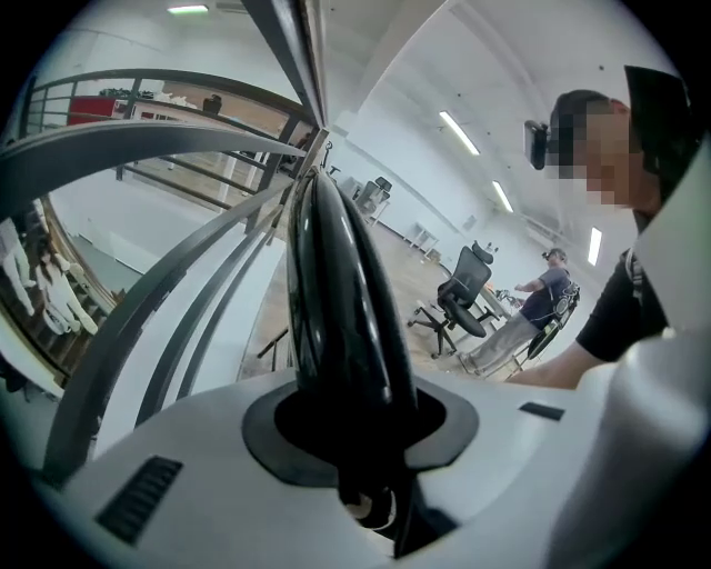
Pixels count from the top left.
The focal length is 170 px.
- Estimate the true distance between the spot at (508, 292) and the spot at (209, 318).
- About 2.59 m
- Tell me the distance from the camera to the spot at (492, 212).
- About 5.00 m
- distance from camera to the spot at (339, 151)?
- About 3.59 m
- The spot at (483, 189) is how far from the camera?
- About 4.40 m
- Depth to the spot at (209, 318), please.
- About 0.47 m
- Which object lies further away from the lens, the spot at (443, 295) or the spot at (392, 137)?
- The spot at (392, 137)
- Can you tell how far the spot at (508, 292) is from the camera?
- About 1.59 m
